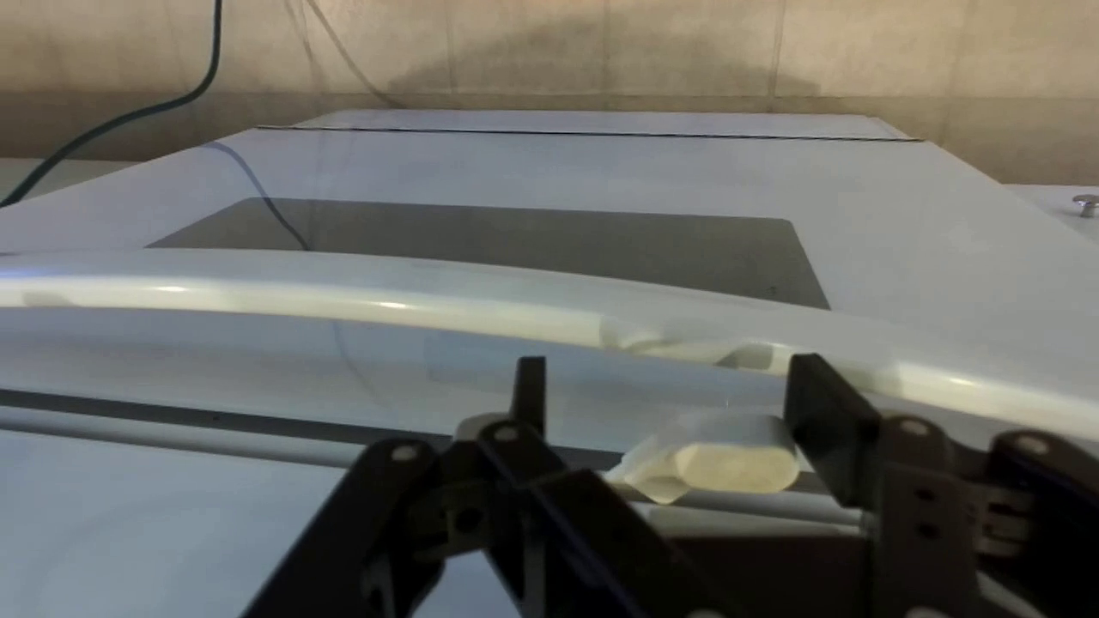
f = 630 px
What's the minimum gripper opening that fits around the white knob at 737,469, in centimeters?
1.9 centimeters
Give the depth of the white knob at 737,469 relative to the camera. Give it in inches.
6.3 inches
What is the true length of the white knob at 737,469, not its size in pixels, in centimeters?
4.8 centimeters
